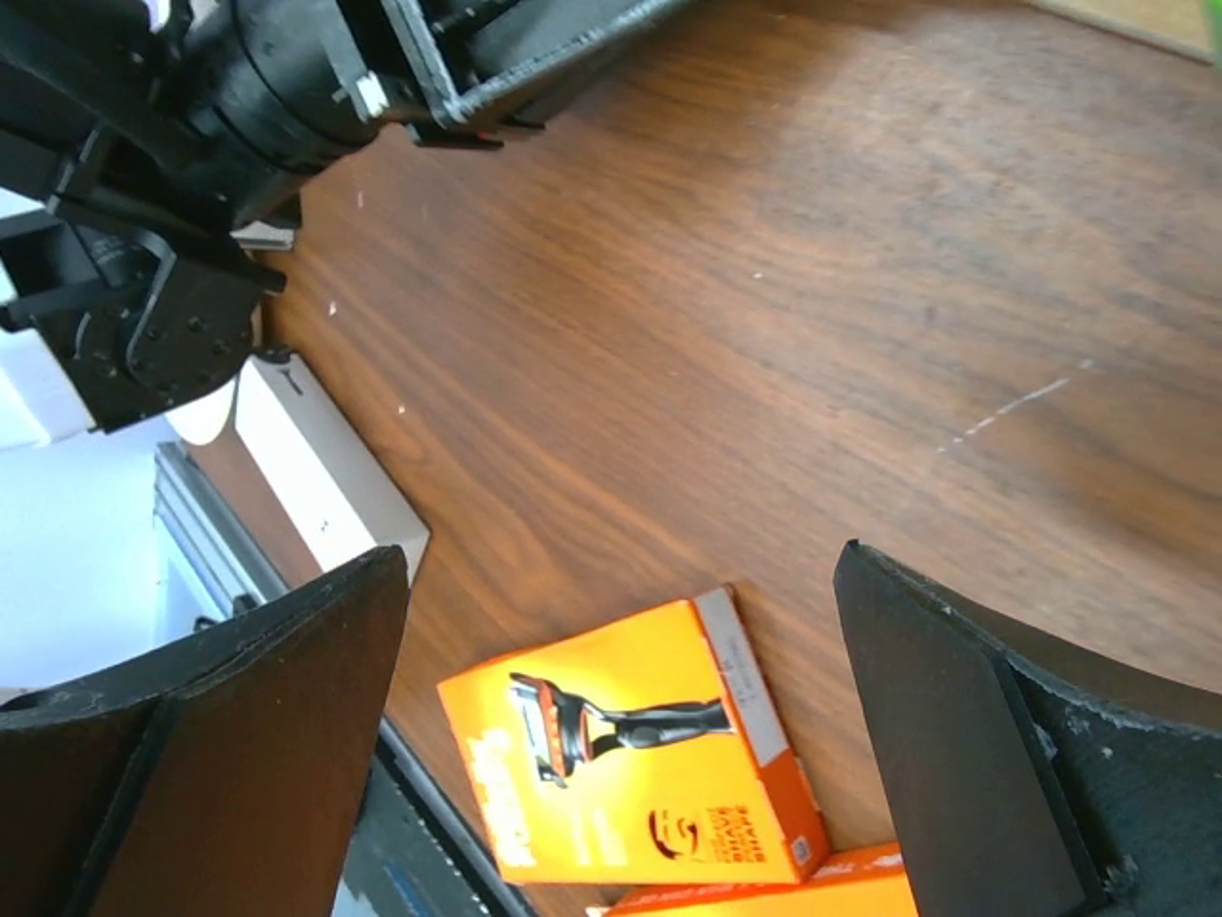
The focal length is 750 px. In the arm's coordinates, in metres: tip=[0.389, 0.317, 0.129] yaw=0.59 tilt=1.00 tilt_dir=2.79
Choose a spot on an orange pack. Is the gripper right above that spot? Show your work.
Orange pack: pixel (631, 759)
Going straight down, the gripper lands at: (867, 493)
Error right in the picture ≈ -0.083 m
Error up in the picture ≈ -0.111 m
Picture right, in the arm's axes = (cos(yaw), sin(yaw)) = (cos(0.59), sin(0.59)) = (0.831, 0.556)
Picture up, in the arm's axes = (-sin(yaw), cos(yaw)) = (-0.556, 0.831)
Move = error right · picture right + error up · picture up = -0.083 · (0.831, 0.556) + (-0.111) · (-0.556, 0.831) = (-0.007, -0.138) m
Target = tip + move = (0.389, 0.317) + (-0.007, -0.138) = (0.382, 0.179) m
Distance to move = √((-0.007)² + (-0.138)²) = 0.138 m
Lined up (within 0.02 m)? 0.138 ≥ 0.02, so no
